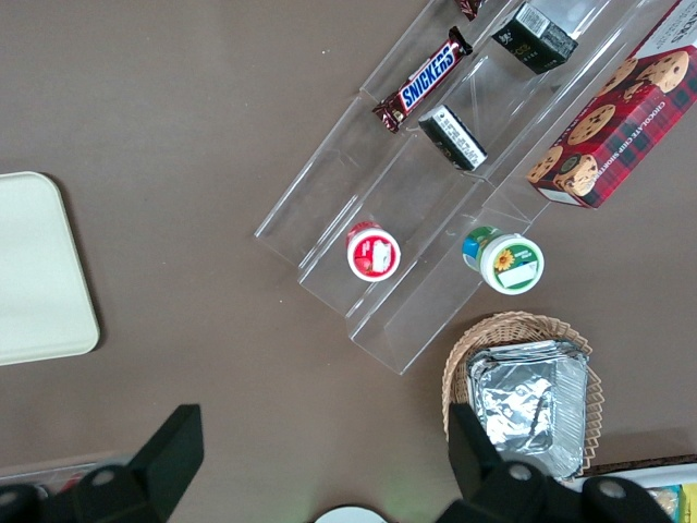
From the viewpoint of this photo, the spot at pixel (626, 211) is sixty centimetres away.
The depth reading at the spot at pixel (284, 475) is sixty-seven centimetres.
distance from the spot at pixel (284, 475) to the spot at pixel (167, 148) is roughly fifty centimetres
